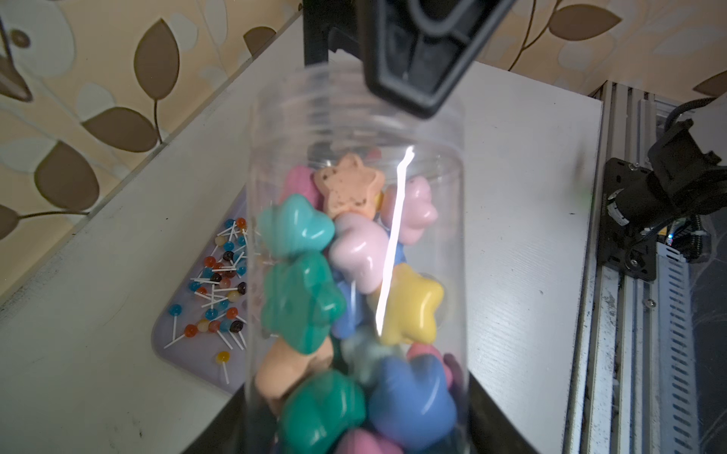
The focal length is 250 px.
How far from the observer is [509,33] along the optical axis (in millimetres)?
554

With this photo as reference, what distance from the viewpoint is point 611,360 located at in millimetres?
314

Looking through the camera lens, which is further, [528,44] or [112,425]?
[528,44]

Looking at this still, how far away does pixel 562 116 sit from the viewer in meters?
0.491

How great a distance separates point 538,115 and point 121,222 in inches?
29.65

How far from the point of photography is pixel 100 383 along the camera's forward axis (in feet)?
1.005

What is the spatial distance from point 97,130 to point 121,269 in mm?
213

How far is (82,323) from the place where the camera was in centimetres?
33.5

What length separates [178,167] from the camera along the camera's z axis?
1.453 feet

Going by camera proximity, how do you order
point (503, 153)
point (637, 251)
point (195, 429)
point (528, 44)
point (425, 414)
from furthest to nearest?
point (528, 44) > point (503, 153) > point (637, 251) > point (195, 429) > point (425, 414)

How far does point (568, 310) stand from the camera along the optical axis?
34.1 cm

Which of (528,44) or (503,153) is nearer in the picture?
(503,153)

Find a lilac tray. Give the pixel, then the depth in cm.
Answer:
(188, 361), 31.4 cm

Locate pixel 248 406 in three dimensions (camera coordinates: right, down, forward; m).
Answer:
(-0.031, 0.046, 0.069)

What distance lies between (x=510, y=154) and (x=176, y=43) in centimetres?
62.4

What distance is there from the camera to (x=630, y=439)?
11.04 inches

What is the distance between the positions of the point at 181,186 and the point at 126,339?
0.735ft

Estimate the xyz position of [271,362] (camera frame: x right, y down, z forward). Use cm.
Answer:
(-2.5, 3.4, 6.8)
